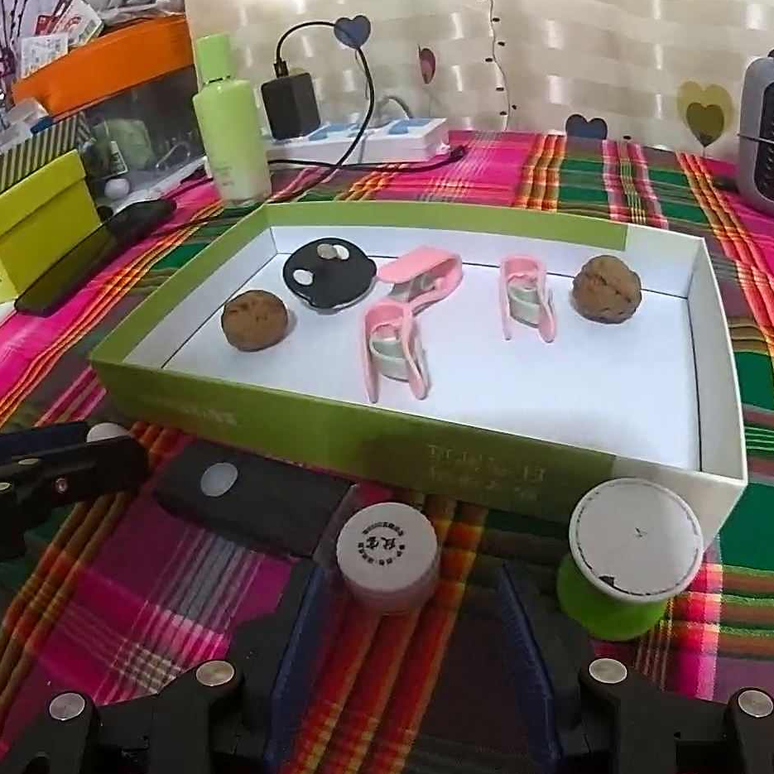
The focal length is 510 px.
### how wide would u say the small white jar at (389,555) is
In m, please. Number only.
0.027

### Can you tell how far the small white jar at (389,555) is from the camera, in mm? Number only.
129

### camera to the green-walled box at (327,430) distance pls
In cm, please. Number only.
15.5

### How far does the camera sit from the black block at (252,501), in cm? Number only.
14.4

